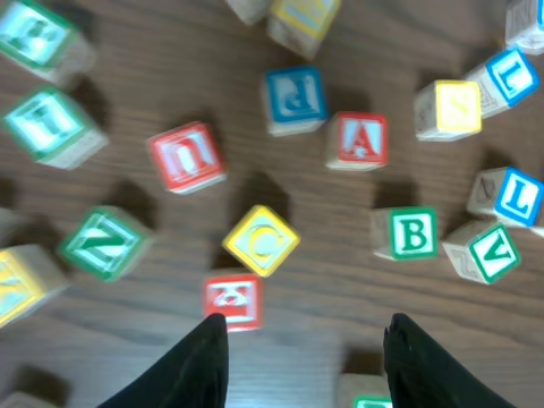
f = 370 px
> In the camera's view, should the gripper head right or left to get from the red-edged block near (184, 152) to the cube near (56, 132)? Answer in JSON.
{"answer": "left"}
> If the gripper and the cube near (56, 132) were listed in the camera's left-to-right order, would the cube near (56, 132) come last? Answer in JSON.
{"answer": "no"}
